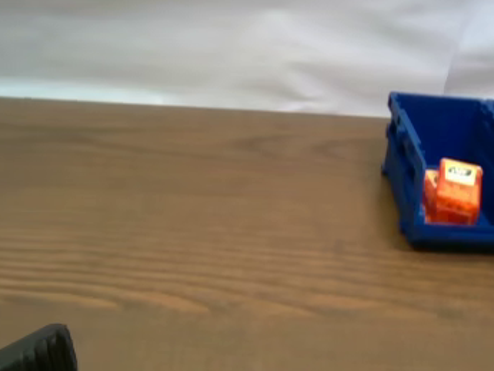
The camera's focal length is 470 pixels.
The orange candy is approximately forty-seven millimetres in width.
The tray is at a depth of three hundred eighty-five millimetres.
